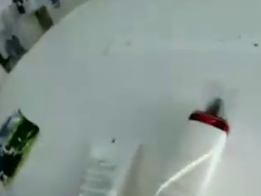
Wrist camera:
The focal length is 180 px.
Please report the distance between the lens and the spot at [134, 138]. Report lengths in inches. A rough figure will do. 7 in
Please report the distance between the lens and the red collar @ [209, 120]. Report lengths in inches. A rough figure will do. 5 in
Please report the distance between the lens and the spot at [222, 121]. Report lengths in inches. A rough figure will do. 5 in
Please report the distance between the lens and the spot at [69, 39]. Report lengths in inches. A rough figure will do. 19 in
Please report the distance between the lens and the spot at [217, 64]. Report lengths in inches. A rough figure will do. 9 in
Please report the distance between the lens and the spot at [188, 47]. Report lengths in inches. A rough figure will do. 11 in
